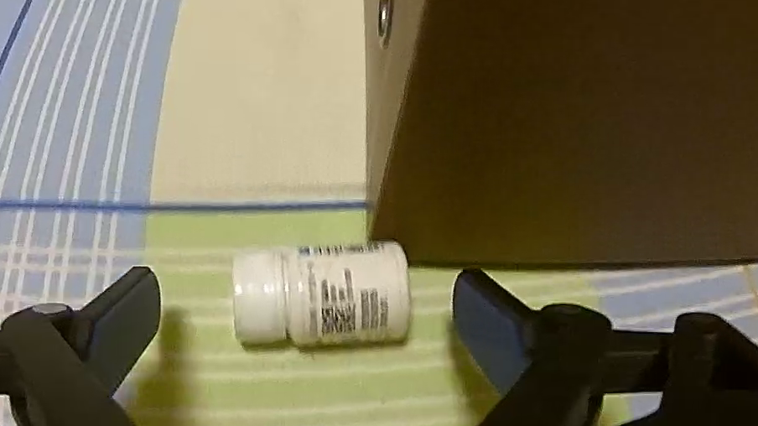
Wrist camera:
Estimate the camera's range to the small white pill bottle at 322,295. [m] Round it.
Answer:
0.16 meters or so.
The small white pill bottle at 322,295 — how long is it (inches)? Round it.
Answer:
Best guess, 2 inches.
